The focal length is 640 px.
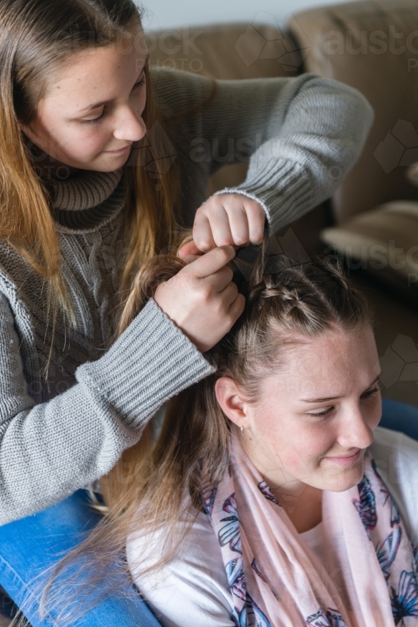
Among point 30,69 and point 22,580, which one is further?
point 22,580

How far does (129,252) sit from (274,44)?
0.77m

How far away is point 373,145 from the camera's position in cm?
139

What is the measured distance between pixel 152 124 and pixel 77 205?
15 cm

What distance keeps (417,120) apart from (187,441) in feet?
3.21

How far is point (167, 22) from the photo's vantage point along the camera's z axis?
1270 millimetres

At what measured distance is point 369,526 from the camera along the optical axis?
2.54 feet

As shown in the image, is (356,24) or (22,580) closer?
(22,580)

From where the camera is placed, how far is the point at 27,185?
26.5 inches

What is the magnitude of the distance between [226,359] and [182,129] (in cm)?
35

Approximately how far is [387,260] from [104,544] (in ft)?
2.58

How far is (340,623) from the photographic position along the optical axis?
2.35ft

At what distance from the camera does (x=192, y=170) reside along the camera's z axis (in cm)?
93

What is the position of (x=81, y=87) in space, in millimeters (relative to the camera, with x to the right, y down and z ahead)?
(-123, -217, 612)

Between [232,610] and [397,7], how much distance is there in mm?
1306

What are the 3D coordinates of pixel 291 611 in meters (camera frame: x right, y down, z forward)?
(0.09, 0.33, 0.71)

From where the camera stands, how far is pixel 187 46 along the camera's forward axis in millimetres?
1253

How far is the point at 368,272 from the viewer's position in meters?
1.26

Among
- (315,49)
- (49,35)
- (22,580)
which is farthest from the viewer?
(315,49)

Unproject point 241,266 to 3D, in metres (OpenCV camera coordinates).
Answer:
(0.04, -0.05, 0.74)

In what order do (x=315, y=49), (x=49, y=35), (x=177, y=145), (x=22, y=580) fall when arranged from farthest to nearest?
(x=315, y=49)
(x=177, y=145)
(x=22, y=580)
(x=49, y=35)

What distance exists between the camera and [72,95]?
0.62 metres
